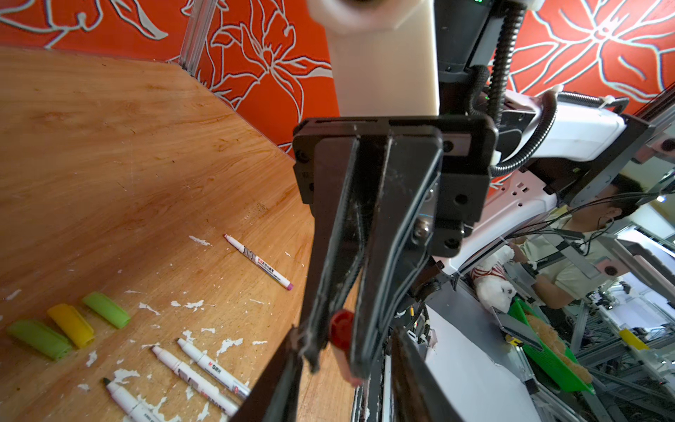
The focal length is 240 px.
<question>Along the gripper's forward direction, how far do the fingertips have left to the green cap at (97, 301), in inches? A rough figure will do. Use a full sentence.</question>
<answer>Depth-wise, along the approach, the green cap at (97, 301) lies in front of the fingers by 4 in.</answer>
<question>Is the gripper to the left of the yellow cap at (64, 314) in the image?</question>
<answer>no</answer>
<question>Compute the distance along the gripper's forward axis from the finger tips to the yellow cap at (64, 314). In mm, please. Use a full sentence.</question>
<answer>The along-axis distance from the fingertips to the yellow cap at (64, 314) works out to 88 mm.</answer>
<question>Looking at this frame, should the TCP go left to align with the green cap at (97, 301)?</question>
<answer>yes</answer>
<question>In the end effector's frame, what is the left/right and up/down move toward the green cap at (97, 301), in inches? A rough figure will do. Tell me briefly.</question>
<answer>Move 9 in to the left and 4 in down.</answer>
